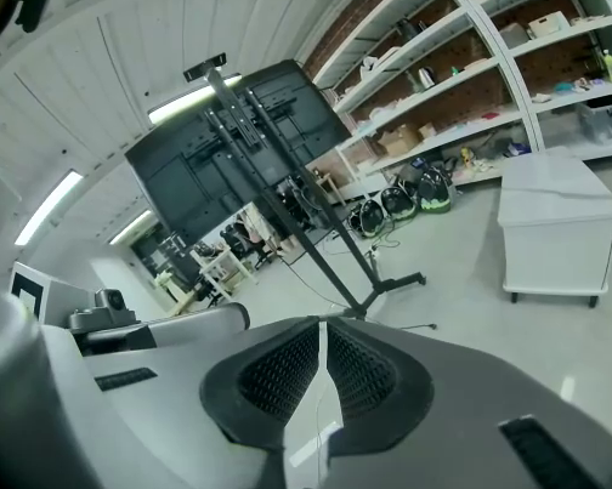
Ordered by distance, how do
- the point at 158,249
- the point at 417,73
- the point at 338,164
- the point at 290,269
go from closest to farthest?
1. the point at 417,73
2. the point at 290,269
3. the point at 338,164
4. the point at 158,249

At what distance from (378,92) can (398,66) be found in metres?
0.575

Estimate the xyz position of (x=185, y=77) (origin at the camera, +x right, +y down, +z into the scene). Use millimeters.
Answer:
(-700, -902, 700)

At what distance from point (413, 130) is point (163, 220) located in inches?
89.78

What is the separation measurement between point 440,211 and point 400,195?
42.1cm

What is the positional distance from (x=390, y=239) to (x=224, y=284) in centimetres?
334.5

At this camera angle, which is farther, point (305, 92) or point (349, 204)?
point (349, 204)

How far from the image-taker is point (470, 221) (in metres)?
1.134

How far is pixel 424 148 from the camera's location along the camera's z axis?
1.425 meters

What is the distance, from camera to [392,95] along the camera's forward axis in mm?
1734

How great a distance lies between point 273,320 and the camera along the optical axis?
1.838 meters

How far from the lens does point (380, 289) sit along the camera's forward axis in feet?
3.695

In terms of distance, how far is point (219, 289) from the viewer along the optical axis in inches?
112.13

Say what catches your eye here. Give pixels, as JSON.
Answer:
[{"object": "white cabinet", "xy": [560, 223]}]

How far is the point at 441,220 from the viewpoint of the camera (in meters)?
1.406

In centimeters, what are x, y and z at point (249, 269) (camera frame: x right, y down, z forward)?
(-120.0, 54.9, 390.1)

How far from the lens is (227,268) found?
386.6cm
